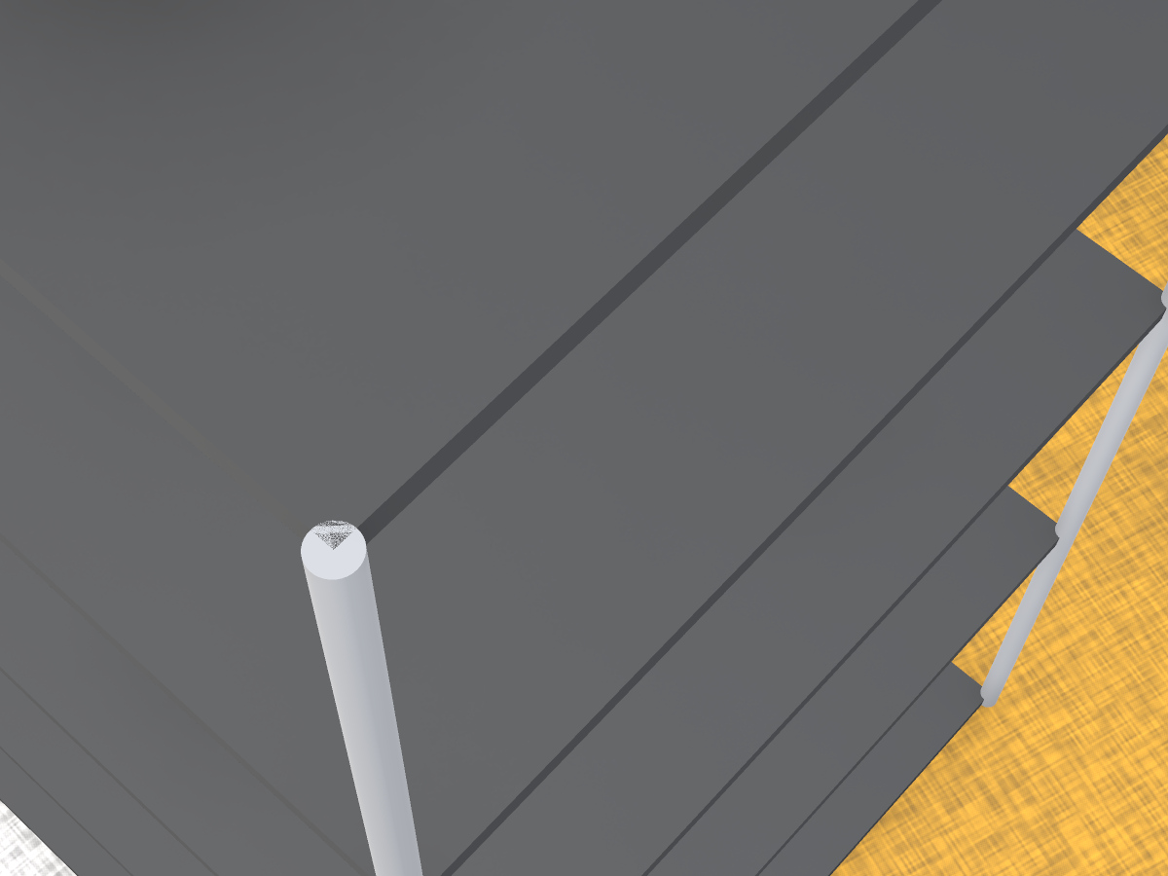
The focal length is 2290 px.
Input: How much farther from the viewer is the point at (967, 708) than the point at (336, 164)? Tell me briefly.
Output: That's about 652 mm.
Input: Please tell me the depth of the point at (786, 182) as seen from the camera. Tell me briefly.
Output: Roughly 503 mm.
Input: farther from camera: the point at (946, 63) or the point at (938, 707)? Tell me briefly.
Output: Farther: the point at (938, 707)
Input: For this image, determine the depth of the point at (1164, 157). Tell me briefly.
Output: The camera is 1102 mm from the point at (1164, 157).
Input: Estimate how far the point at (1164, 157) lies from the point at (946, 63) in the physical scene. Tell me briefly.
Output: Somewhere around 618 mm.
